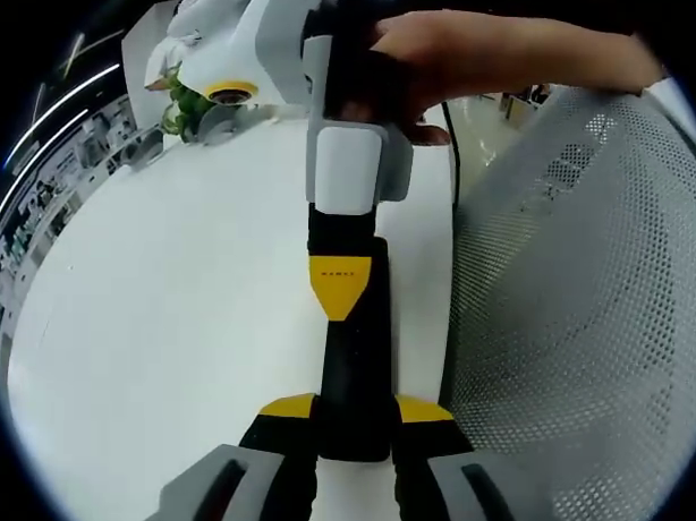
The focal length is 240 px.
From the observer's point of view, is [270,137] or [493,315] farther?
[270,137]

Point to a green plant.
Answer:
[187,100]

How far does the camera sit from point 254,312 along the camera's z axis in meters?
0.159

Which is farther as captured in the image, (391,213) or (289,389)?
(391,213)

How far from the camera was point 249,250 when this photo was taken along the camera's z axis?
0.648 ft

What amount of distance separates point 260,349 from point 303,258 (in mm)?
78

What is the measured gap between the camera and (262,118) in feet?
1.667

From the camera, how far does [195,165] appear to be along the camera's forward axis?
35.9 centimetres

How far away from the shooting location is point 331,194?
0.249 feet

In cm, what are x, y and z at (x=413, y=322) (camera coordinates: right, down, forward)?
(4.1, 3.9, 14.4)

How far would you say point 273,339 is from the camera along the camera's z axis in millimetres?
145

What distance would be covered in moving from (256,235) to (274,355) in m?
0.116

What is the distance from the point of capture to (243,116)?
49.0 centimetres

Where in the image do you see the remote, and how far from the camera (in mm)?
(354, 370), 106 mm

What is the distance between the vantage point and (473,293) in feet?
0.496

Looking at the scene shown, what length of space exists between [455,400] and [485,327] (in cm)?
4.9

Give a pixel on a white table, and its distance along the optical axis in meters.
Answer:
(164, 325), 0.152 meters

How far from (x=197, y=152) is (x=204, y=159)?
0.084m

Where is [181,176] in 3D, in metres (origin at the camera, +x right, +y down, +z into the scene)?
(-0.302, -0.157, 0.339)

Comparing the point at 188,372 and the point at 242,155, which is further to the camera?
the point at 242,155
